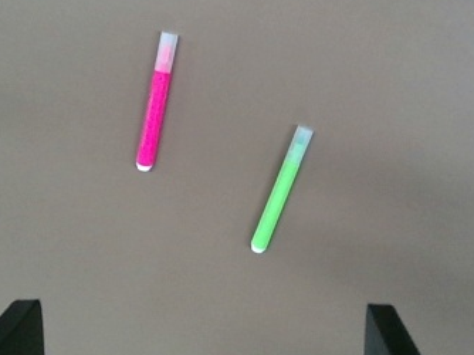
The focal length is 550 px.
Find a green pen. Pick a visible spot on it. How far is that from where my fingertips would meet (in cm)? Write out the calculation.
Where the fingertips would meet: at (210, 317), depth ≈ 16.4 cm
Green pen: at (281, 189), depth ≈ 52.3 cm
Forward = object depth − fingertip depth = 52.3 − 16.4 = 35.9 cm
Right of the fingertips ≈ 4.5 cm
Down from the fingertips ≈ 0.9 cm
Straight-line distance = √(forward² + right² + down²) = √(35.9² + 4.5² + 0.9²) = 36.2 cm
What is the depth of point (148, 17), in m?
0.501
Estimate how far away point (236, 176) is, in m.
0.531
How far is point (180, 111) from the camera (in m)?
0.518
